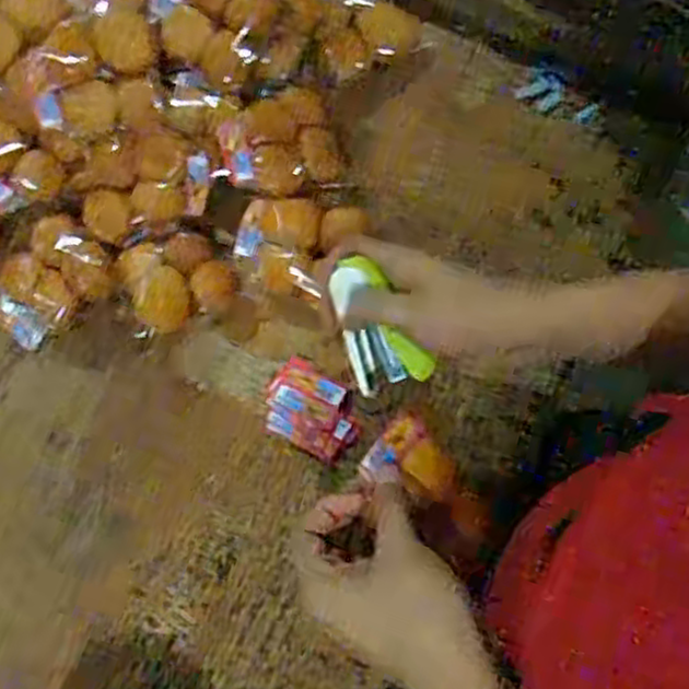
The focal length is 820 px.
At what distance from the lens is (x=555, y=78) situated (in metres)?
0.76

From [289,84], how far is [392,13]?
118mm

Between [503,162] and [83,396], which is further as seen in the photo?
[503,162]

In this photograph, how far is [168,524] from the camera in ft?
2.13

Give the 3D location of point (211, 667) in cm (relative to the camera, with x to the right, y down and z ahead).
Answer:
(-10.0, 24.0, 62.8)

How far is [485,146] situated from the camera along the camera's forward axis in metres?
0.74

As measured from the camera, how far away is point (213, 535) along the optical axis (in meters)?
0.65

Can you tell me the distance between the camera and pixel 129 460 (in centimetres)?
66.0

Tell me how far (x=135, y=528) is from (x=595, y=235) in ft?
1.50

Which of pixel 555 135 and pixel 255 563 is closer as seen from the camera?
pixel 255 563

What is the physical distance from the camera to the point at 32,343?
2.190 feet

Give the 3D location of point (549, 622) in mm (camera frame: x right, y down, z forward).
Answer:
(100, 135, 423)

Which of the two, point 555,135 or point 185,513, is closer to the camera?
point 185,513

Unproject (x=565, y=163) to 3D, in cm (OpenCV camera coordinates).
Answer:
(19.9, -16.4, 74.1)

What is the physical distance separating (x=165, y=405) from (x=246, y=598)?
16.3 cm

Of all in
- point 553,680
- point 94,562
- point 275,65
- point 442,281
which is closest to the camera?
point 553,680

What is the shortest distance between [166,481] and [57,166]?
27.7cm

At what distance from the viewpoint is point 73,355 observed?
66.9cm

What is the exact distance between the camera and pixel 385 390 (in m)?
0.53

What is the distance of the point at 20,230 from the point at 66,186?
0.05 metres

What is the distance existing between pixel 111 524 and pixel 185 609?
0.09 m

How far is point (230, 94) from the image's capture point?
715 mm

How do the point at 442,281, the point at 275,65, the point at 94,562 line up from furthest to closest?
1. the point at 275,65
2. the point at 94,562
3. the point at 442,281
